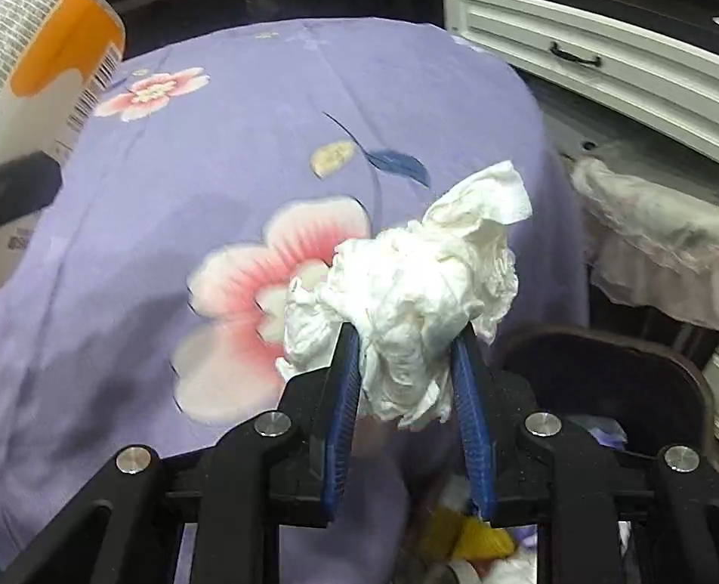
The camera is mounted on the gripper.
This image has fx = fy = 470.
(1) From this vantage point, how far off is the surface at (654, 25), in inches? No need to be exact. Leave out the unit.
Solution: 19
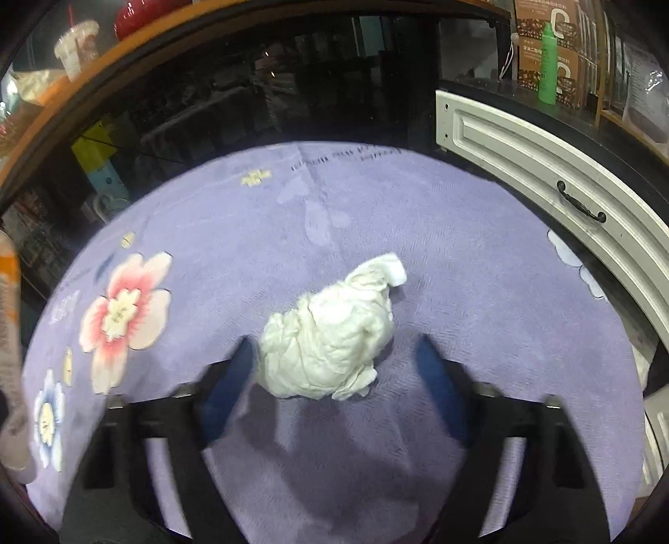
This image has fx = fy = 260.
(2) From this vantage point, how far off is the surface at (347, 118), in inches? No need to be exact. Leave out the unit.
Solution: 45
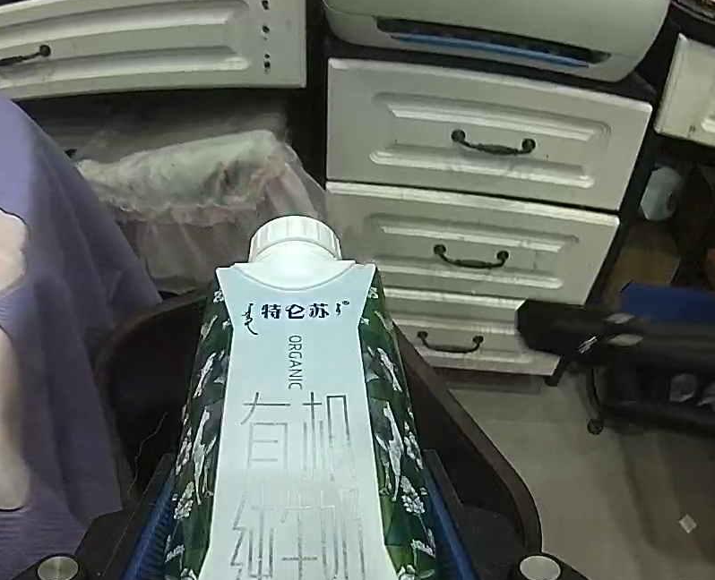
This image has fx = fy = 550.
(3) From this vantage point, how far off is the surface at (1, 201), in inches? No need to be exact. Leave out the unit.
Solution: 8
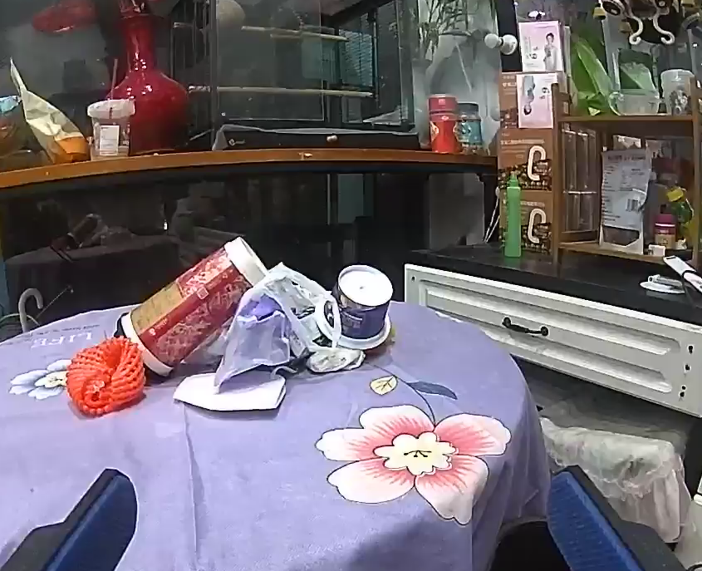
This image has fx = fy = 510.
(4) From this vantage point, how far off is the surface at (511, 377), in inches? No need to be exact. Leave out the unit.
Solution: 21
